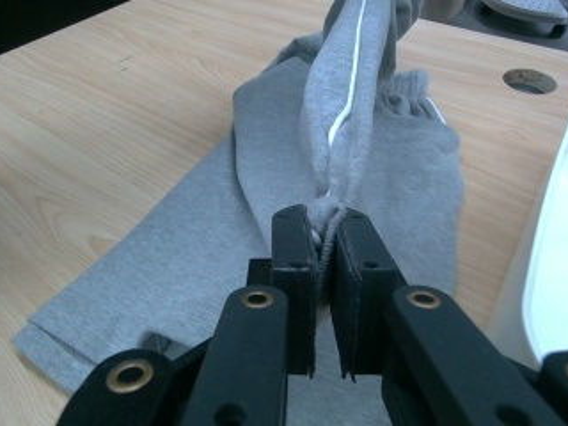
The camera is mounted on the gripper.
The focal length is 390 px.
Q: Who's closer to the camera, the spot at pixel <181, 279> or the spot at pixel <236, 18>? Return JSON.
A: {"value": "spot at pixel <181, 279>"}
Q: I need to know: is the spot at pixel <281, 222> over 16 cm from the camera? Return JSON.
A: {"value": false}
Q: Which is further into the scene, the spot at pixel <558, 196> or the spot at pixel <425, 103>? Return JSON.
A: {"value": "spot at pixel <425, 103>"}
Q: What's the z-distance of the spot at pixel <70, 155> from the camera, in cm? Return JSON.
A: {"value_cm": 34.3}
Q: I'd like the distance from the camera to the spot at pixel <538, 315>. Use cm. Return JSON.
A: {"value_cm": 22.8}
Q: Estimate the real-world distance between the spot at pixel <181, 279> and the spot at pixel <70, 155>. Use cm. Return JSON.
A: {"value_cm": 18.6}
